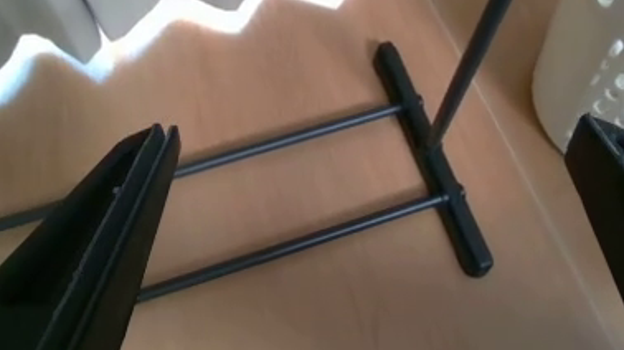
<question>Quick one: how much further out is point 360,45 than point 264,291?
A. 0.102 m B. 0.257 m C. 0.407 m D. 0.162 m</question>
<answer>D</answer>
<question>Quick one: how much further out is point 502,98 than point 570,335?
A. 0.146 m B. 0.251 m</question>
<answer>A</answer>
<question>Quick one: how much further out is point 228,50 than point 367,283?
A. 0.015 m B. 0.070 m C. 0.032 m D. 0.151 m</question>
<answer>D</answer>
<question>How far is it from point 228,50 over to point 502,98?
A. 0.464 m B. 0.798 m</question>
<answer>A</answer>
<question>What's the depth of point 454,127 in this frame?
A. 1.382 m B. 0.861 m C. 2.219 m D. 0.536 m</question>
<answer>B</answer>
